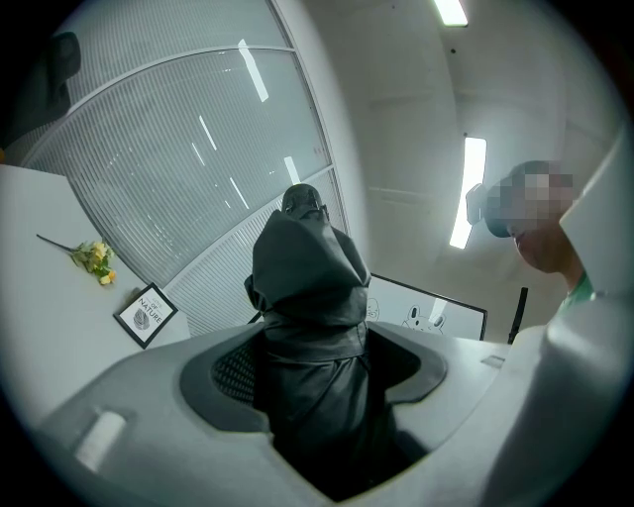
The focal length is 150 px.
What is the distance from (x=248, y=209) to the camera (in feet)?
2.900

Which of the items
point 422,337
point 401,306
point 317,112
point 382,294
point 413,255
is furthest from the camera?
point 413,255

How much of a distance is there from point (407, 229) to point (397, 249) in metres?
0.430

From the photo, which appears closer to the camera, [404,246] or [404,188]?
[404,188]

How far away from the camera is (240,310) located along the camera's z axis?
102.7cm

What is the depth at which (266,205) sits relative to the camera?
966 millimetres

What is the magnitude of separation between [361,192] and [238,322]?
2011 mm

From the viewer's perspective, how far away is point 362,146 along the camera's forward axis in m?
1.613

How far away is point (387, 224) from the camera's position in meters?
2.198

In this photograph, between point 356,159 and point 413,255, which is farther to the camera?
point 413,255

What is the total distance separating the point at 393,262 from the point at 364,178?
1.591 metres

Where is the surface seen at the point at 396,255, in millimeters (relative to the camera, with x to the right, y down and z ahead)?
(1405, 75, 2439)

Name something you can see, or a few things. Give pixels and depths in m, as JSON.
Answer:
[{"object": "umbrella", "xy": [308, 298], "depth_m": 0.092}]

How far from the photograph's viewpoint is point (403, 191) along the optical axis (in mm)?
1751

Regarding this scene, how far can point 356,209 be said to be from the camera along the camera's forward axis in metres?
1.896

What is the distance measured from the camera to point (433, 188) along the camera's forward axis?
1.481 m

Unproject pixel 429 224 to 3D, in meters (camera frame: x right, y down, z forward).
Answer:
(1.558, -0.380, 1.766)

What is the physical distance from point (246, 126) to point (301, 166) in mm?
506
